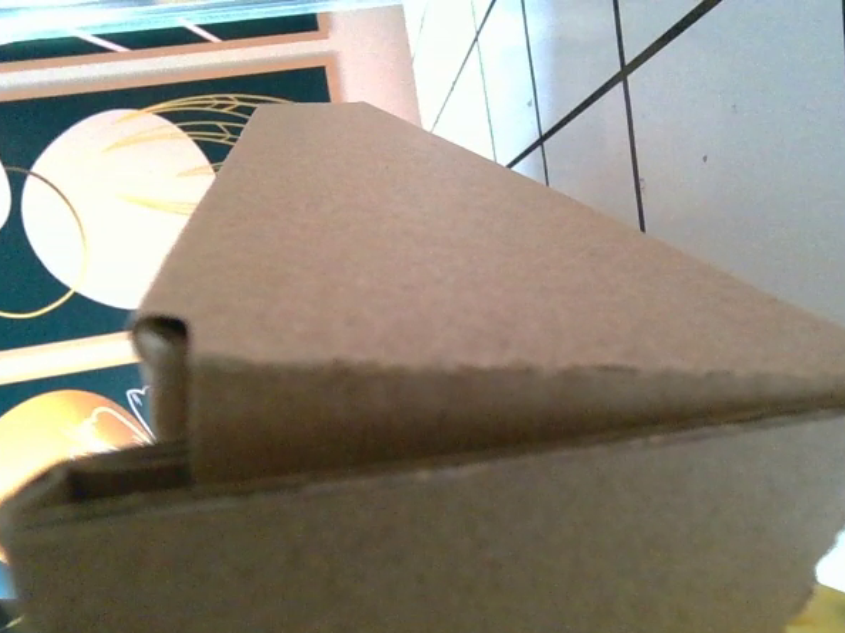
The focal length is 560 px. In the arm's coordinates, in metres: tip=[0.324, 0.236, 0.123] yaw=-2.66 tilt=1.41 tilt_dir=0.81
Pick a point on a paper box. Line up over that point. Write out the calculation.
Paper box: pixel (505, 441)
Where the gripper would land: right of the picture
Error right in the picture ≈ 0.011 m (as if seen from straight overhead; perspective puts the point's pixel left of the landing spot)
Error up in the picture ≈ 0.047 m
Picture right, in the arm's axes = (cos(yaw), sin(yaw)) = (cos(-2.66), sin(-2.66)) = (-0.886, -0.463)
Picture up, in the arm's axes = (-sin(yaw), cos(yaw)) = (0.463, -0.886)
Move = error right × picture right + error up × picture up = 0.011 × (-0.886, -0.463) + 0.047 × (0.463, -0.886) = (0.012, -0.047) m
Goal = tip + move = (0.324, 0.236) + (0.012, -0.047) = (0.336, 0.189) m
Length of the move = √(0.012² + (-0.047)²) = 0.049 m
Lined up already (within 0.02 m)? 0.049 ≥ 0.02, so no
